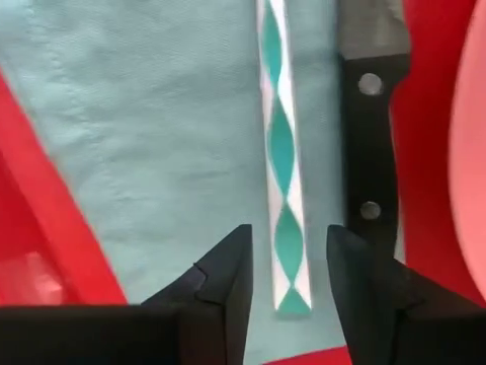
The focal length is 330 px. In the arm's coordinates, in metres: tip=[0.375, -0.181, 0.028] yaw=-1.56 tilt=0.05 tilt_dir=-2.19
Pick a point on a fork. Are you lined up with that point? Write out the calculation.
Fork: at (280, 152)
Going straight down, the gripper lands at: (291, 225)
Error right in the image ≈ -0.005 m
Error up in the image ≈ 0.028 m
Image right, in the arm's axes = (cos(yaw), sin(yaw)) = (cos(-1.56), sin(-1.56)) = (0.011, -1.000)
Image up, in the arm's axes = (-sin(yaw), cos(yaw)) = (1.000, 0.011)
Move = error right × image right + error up × image up = -0.005 × (0.011, -1.000) + 0.028 × (1.000, 0.011) = (0.028, 0.005) m
Target = tip + move = (0.375, -0.181) + (0.028, 0.005) = (0.403, -0.176) m
Distance to move = √(0.028² + 0.005²) = 0.028 m
Lined up (within 0.02 m)? 0.028 ≥ 0.02, so no
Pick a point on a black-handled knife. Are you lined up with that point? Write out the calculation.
Black-handled knife: at (370, 152)
Going straight down, the gripper lands at: (291, 225)
Error right in the image ≈ 0.023 m
Error up in the image ≈ 0.030 m
Image right, in the arm's axes = (cos(yaw), sin(yaw)) = (cos(-1.56), sin(-1.56)) = (0.011, -1.000)
Image up, in the arm's axes = (-sin(yaw), cos(yaw)) = (1.000, 0.011)
Move = error right × image right + error up × image up = 0.023 × (0.011, -1.000) + 0.030 × (1.000, 0.011) = (0.030, -0.023) m
Target = tip + move = (0.375, -0.181) + (0.030, -0.023) = (0.405, -0.204) m
Distance to move = √(0.030² + (-0.023)²) = 0.038 m
Lined up (within 0.02 m)? 0.038 ≥ 0.02, so no
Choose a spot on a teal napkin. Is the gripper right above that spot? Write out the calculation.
Teal napkin: at (150, 132)
Going straight down, the gripper lands at: (291, 225)
Error right in the image ≈ -0.051 m
Error up in the image ≈ 0.034 m
Image right, in the arm's axes = (cos(yaw), sin(yaw)) = (cos(-1.56), sin(-1.56)) = (0.011, -1.000)
Image up, in the arm's axes = (-sin(yaw), cos(yaw)) = (1.000, 0.011)
Move = error right × image right + error up × image up = -0.051 × (0.011, -1.000) + 0.034 × (1.000, 0.011) = (0.033, 0.051) m
Target = tip + move = (0.375, -0.181) + (0.033, 0.051) = (0.408, -0.130) m
Distance to move = √(0.033² + 0.051²) = 0.061 m
Lined up (within 0.02 m)? 0.061 ≥ 0.02, so no
